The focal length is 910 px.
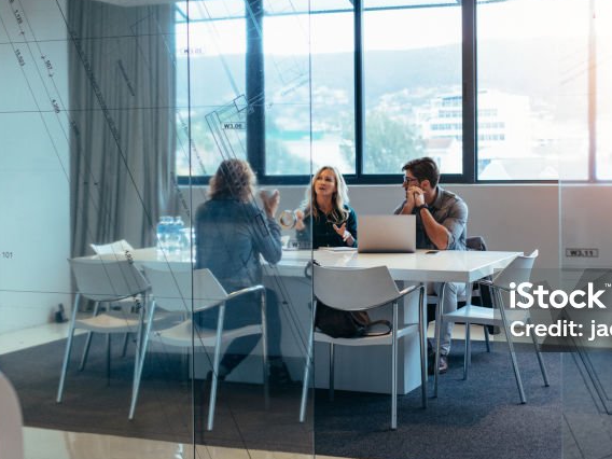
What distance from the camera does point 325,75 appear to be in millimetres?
8501

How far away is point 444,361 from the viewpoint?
5728 millimetres

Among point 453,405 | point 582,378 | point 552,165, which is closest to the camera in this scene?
point 582,378

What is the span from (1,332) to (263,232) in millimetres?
1178

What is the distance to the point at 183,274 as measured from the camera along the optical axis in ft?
11.3

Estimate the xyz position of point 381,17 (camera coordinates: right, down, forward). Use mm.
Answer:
(695, -1939, 8318)

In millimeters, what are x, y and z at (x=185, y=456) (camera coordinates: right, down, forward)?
(-444, 844, 3463)

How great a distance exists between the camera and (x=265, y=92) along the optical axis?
3319mm

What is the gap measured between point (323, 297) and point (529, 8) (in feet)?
14.1

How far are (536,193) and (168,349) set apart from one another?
4.80 metres

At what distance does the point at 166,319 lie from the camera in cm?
349

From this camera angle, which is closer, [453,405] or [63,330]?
[63,330]

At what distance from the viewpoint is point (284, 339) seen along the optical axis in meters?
3.39

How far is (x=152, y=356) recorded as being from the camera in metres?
3.50

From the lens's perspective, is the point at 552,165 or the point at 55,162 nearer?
the point at 55,162

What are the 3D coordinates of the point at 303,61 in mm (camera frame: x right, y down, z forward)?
(-9, -618, 3376)

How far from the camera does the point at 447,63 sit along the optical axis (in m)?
8.05

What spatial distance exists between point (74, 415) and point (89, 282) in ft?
1.73

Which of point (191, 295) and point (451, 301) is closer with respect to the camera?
point (191, 295)

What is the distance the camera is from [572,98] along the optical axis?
3.19m

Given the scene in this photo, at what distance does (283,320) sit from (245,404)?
1.12 feet

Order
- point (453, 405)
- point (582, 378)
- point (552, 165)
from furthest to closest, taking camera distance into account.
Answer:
point (552, 165) > point (453, 405) > point (582, 378)

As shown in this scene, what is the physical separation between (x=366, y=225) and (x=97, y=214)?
2144 mm
